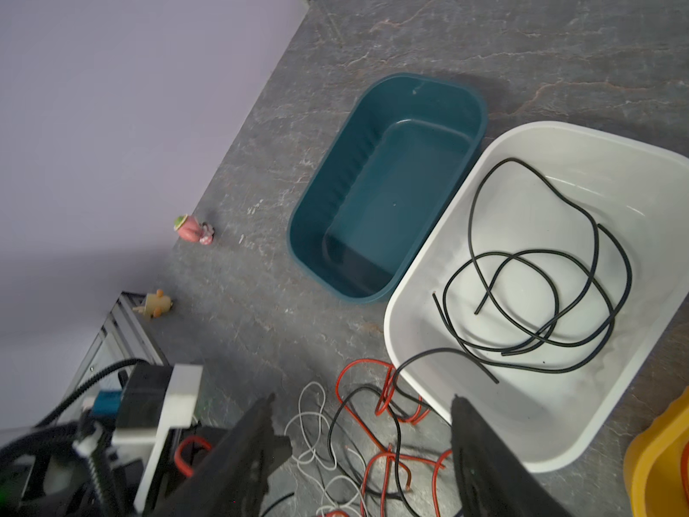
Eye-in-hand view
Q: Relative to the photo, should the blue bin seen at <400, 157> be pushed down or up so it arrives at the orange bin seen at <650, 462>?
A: down
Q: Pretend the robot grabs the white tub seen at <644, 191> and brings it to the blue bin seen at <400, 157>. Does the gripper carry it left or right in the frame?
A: left
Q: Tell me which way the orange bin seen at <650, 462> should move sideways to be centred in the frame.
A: left
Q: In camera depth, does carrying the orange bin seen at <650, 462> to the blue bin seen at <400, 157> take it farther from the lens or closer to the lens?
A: farther
